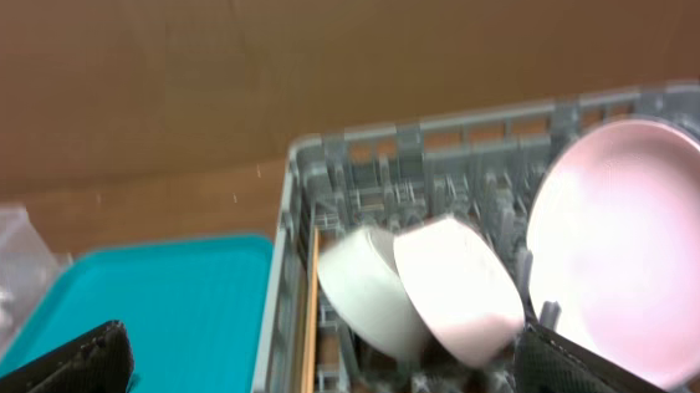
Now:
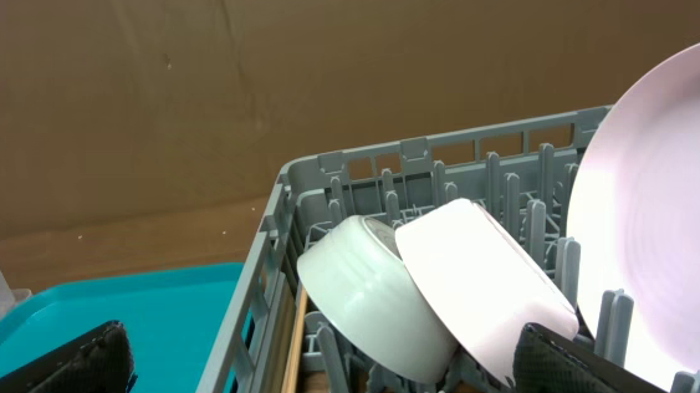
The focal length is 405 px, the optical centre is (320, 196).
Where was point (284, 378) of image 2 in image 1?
[304, 343]
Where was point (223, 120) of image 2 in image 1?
[228, 91]
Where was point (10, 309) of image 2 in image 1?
[58, 274]
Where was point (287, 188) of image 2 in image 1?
[296, 174]
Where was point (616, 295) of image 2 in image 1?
[552, 305]
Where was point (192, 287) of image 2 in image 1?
[214, 255]
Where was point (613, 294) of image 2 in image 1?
[550, 304]
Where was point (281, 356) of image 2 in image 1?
[301, 325]
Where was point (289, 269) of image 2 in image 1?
[300, 247]
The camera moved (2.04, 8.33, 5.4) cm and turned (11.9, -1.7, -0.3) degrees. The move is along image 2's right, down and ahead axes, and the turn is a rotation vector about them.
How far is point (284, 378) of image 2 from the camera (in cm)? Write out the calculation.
Match in image 1: (304, 343)
Lens distortion: small
Corrected for the turn = (304, 343) rotated by (-11.9, 1.7, 0.3) degrees = (314, 447)
Shift in y = 447 - 378 = 69 px
Pixels from centre = 447 - 196 = 251 px
Depth = (focal length * move down - pixels from centre * move ahead) / shift = (405 * 8.33 - 251 * 5.4) / 69 = (3373.65 - 1355.4) / 69 = 2018.25 / 69 = 29.2 cm
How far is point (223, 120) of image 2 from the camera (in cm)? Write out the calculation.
Match in image 1: (228, 91)
Lens distortion: small
Corrected for the turn = (228, 91) rotated by (-11.9, 1.7, 0.3) degrees = (244, 177)
Shift in y = 177 - 120 = 57 px
Pixels from centre = 177 - 196 = -19 px
Depth = (focal length * move down - pixels from centre * move ahead) / shift = (405 * 8.33 - (-19) * 5.4) / 57 = (3373.65 - (-102.6)) / 57 = 3476.25 / 57 = 61.0 cm
